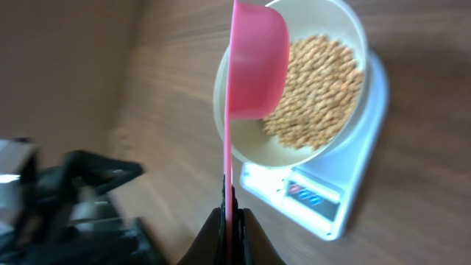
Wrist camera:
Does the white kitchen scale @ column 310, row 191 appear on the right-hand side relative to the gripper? Yes
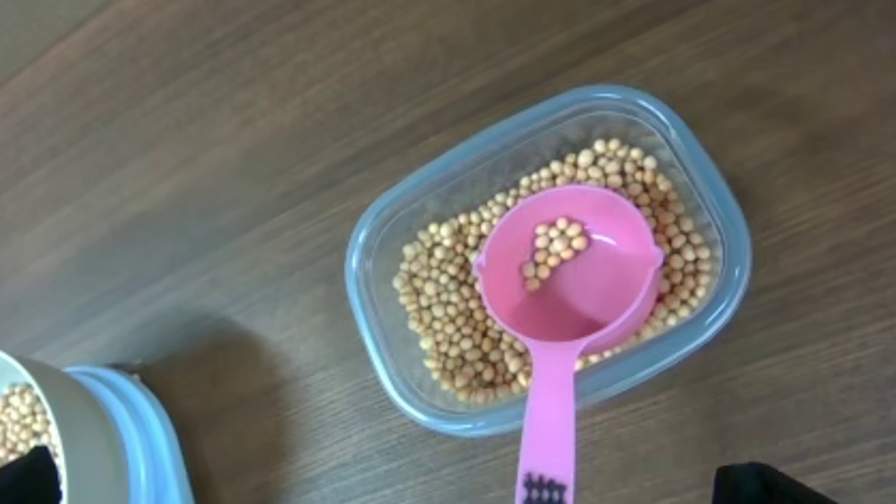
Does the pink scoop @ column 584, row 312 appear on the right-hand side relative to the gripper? Yes
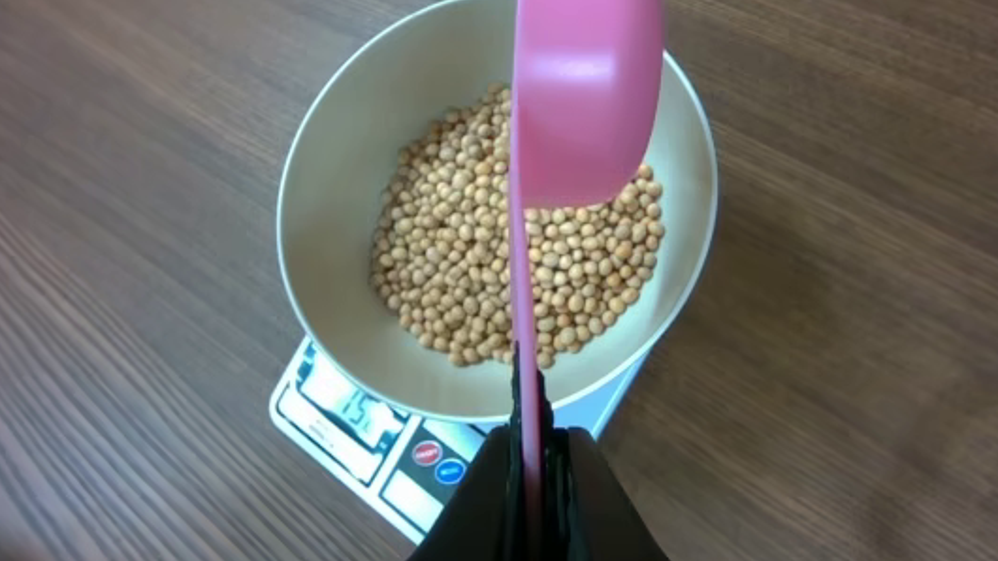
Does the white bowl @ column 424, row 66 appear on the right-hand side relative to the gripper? No
